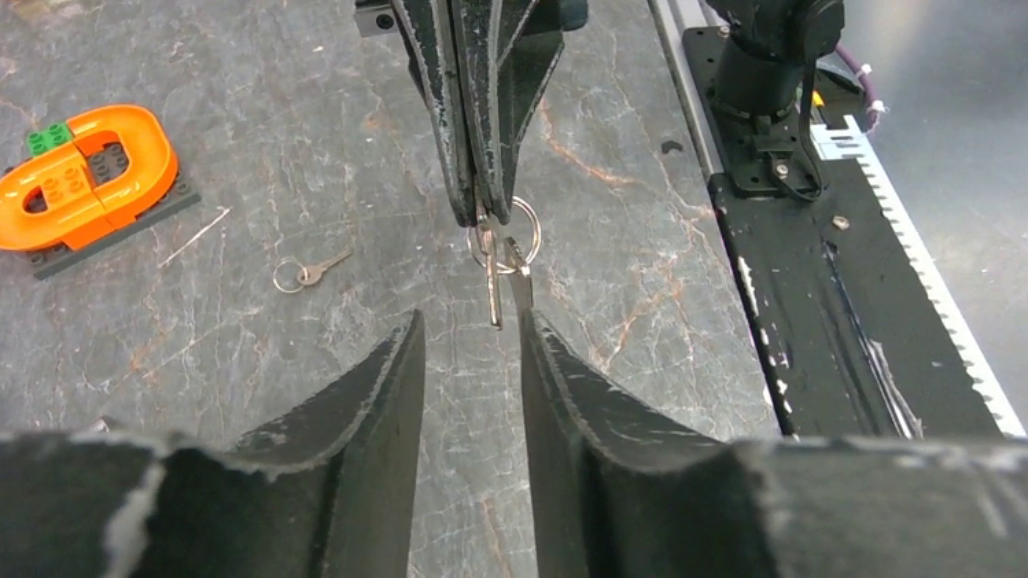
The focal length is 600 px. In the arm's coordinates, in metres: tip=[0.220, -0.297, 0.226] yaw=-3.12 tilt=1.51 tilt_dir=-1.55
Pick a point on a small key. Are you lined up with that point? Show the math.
Small key: at (309, 276)
Going straight down, the gripper lands at: (516, 516)
Gap right in the image ≈ -0.139 m
Gap up in the image ≈ 0.162 m
Image right, in the arm's axes = (cos(yaw), sin(yaw)) = (cos(-3.12), sin(-3.12)) = (-1.000, -0.022)
Image up, in the arm's axes = (-sin(yaw), cos(yaw)) = (0.022, -1.000)
Move = gap right × image right + gap up × image up = -0.139 × (-1.000, -0.022) + 0.162 × (0.022, -1.000) = (0.143, -0.159) m
New position = tip + move = (0.220, -0.297) + (0.143, -0.159) = (0.363, -0.456) m
Length of the move = √(0.143² + (-0.159)²) = 0.214 m
Lined up (within 0.02 m)? 0.214 ≥ 0.02, so no
